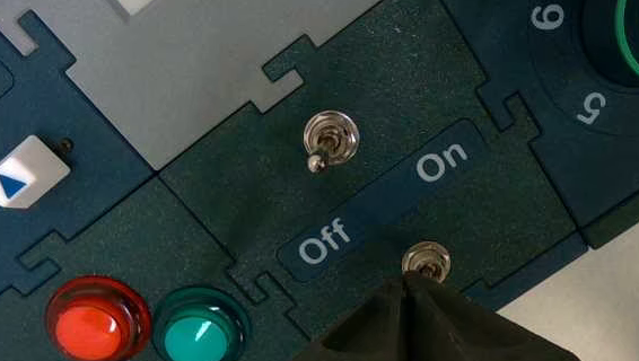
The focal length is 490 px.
In the depth comparison of the spot at pixel (501, 336) and the spot at pixel (159, 351), the closer one is the spot at pixel (501, 336).
Measured from the camera, the spot at pixel (181, 228) is 0.163 m away.
The distance from the camera to the spot at pixel (299, 323) comes out to 0.172 m.
Measured from the camera, the spot at pixel (286, 138) is 0.155 m away.
Along the camera's viewing axis, the spot at pixel (549, 41) is 0.146 m out.
The camera depth at the spot at pixel (492, 187) is 0.158 m.
The spot at pixel (181, 228) lies at a distance from the spot at pixel (299, 323) of about 0.052 m.
